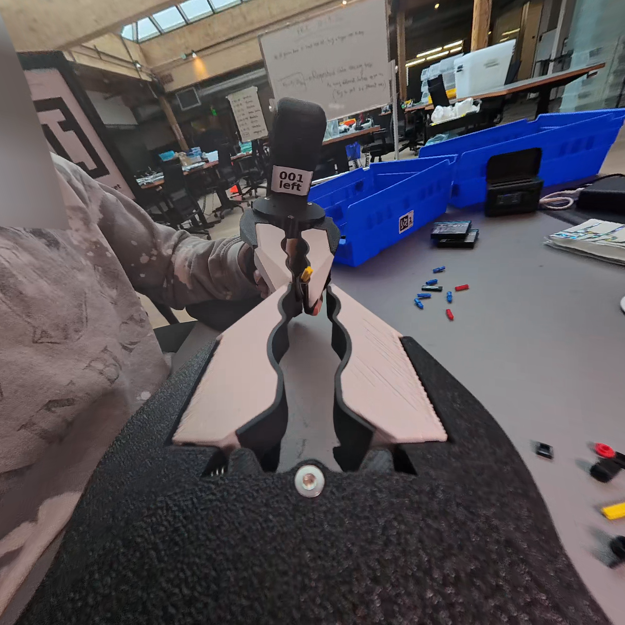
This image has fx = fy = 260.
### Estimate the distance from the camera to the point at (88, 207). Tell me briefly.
About 12.9 inches.

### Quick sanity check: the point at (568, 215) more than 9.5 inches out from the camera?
yep

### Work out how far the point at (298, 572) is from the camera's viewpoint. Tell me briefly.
About 1.6 inches.

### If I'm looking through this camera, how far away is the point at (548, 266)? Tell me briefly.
Estimated at 12.6 inches.

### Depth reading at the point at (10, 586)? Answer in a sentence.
The point at (10, 586) sits about 6.9 inches away.

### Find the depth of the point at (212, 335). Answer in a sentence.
It's 14.8 inches away.

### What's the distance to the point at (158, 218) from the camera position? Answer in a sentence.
It's roughly 137.2 inches from the lens.

